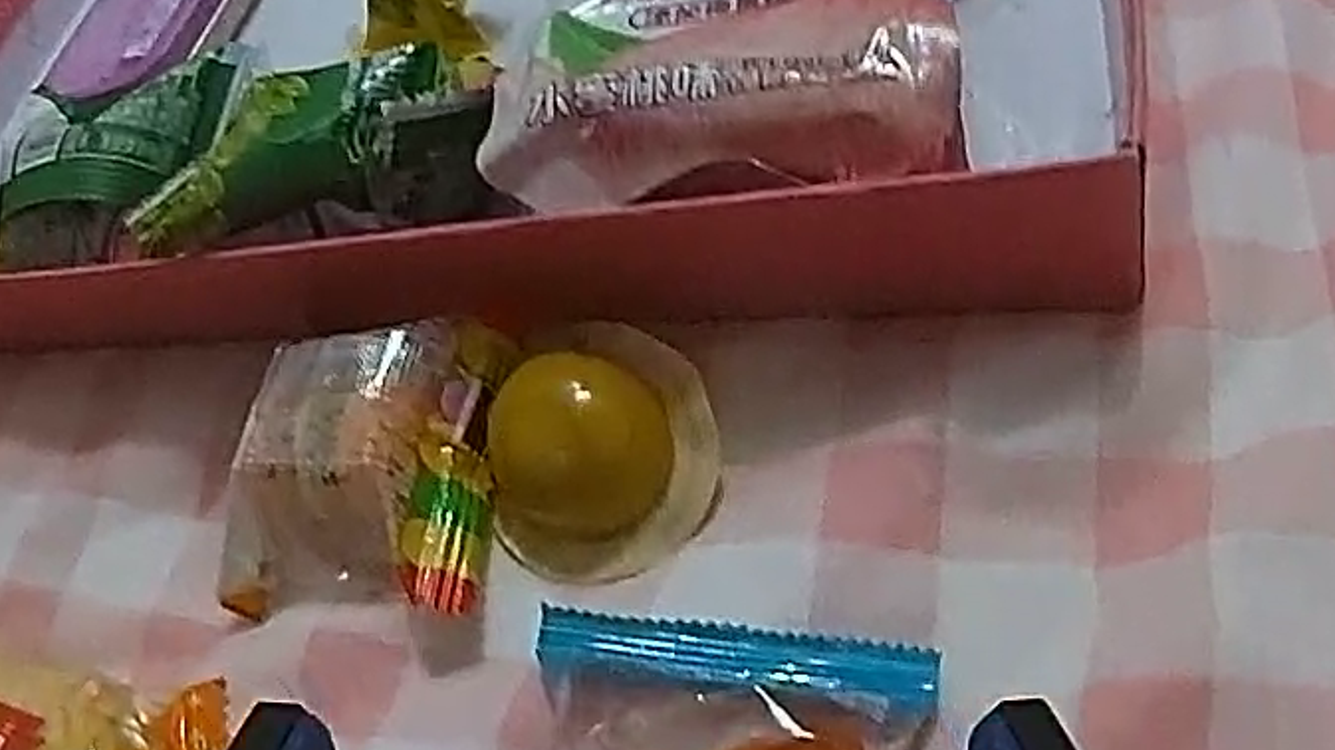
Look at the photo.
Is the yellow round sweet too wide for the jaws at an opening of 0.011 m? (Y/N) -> Y
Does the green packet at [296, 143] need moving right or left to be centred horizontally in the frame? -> right
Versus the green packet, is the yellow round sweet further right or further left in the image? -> right
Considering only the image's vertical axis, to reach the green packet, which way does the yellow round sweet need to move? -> up
